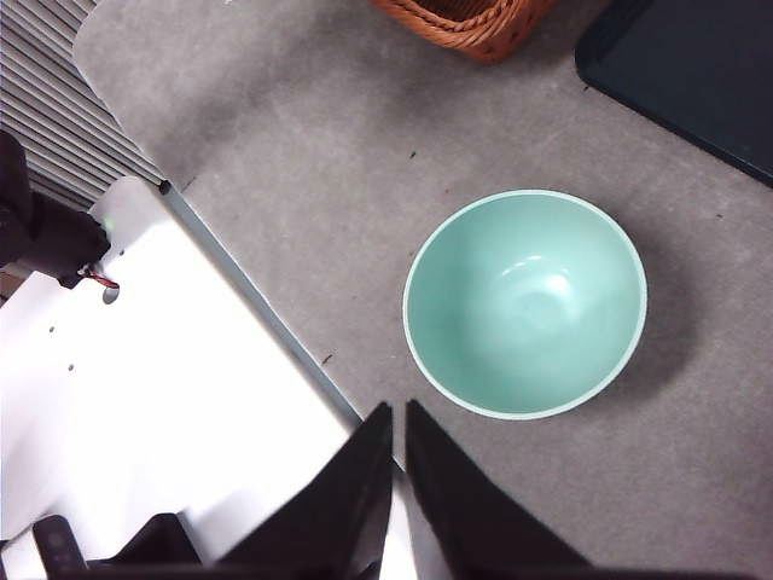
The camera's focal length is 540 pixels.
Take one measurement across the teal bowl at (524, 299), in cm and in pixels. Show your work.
Real size: about 12.3 cm
Edge pixels: (404, 304), (645, 304)
Apparent size = 645 - 404 = 241 px
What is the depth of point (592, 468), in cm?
28.6
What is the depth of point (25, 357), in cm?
49.4
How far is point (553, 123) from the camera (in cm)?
35.7
